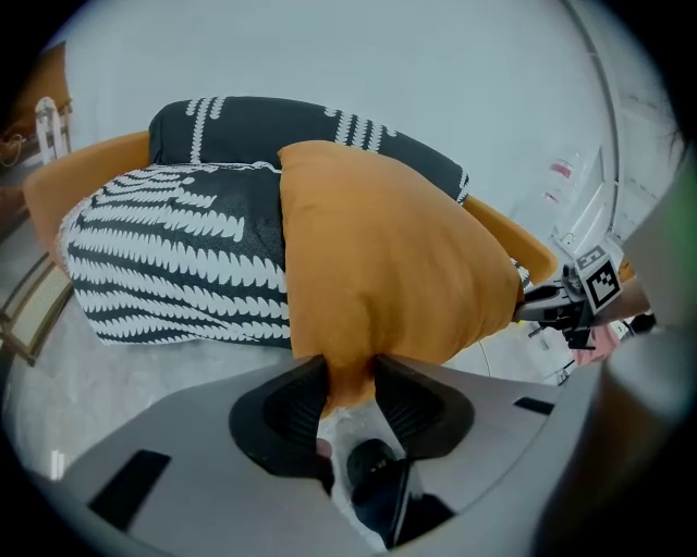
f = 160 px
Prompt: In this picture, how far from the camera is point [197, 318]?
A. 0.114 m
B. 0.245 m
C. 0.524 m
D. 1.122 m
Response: B.

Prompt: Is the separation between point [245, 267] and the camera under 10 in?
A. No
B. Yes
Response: B.

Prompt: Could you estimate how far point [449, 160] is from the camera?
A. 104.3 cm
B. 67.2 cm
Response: B.

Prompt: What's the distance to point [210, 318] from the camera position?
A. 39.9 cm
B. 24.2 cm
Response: B.

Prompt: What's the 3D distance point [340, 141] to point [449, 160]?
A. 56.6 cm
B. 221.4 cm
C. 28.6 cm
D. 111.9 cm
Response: A.

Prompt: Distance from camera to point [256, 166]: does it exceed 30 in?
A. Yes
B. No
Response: B.

